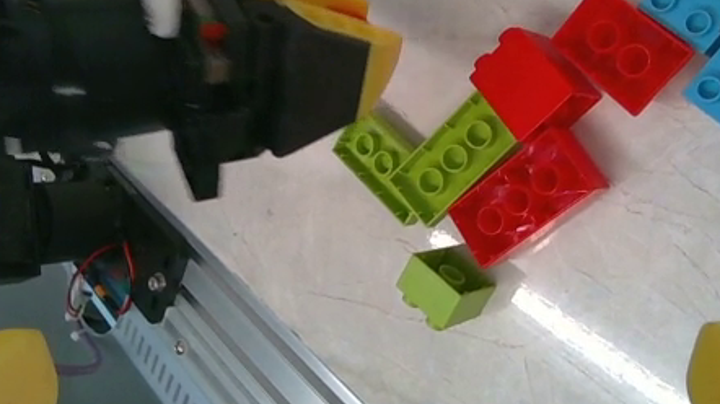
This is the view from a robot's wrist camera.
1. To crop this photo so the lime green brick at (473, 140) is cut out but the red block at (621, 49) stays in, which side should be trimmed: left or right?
Left
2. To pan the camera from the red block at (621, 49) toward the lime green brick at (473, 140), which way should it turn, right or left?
Left
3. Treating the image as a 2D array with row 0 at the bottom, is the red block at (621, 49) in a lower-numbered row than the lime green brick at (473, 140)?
No
